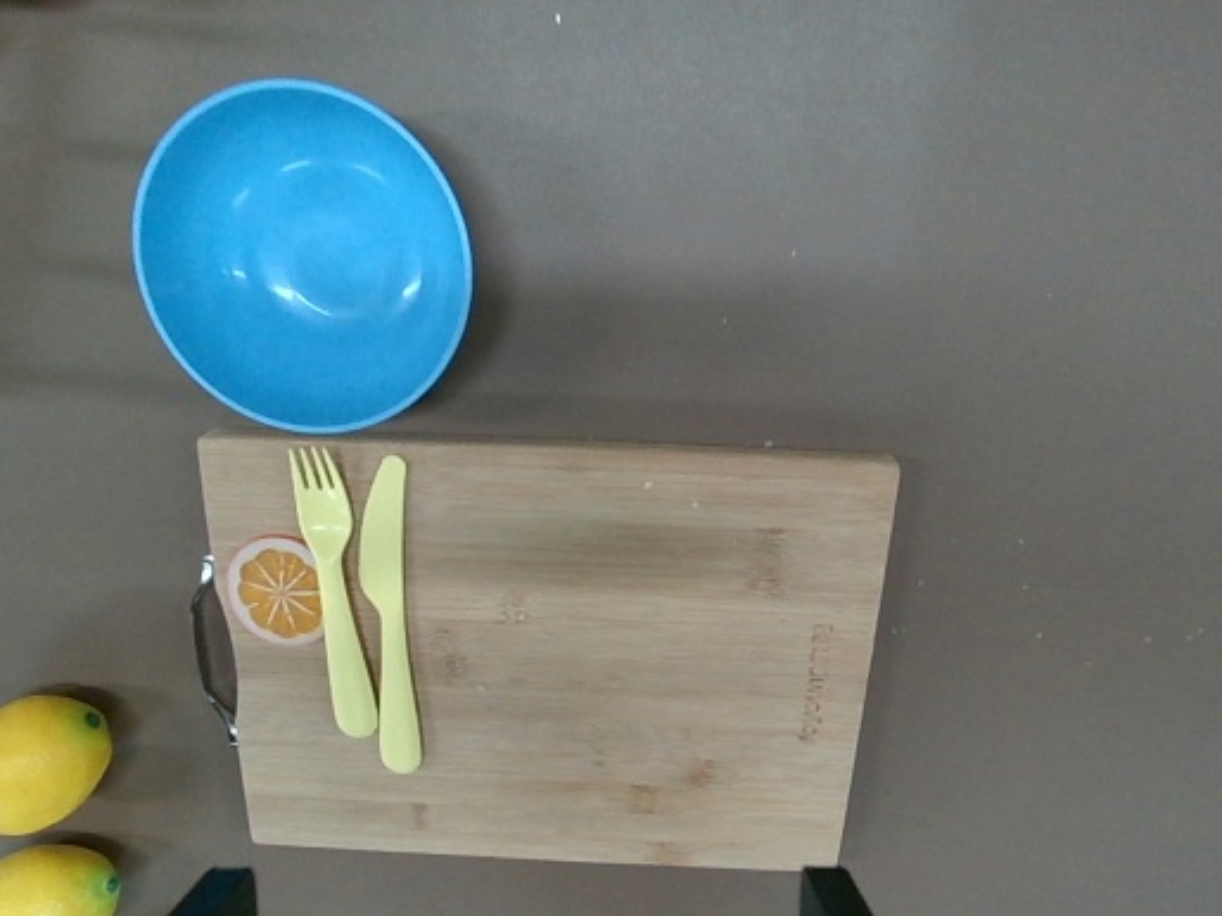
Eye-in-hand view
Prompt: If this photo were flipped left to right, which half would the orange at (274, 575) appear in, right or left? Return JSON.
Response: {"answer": "right"}

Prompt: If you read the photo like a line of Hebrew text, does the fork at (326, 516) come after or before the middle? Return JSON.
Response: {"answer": "after"}

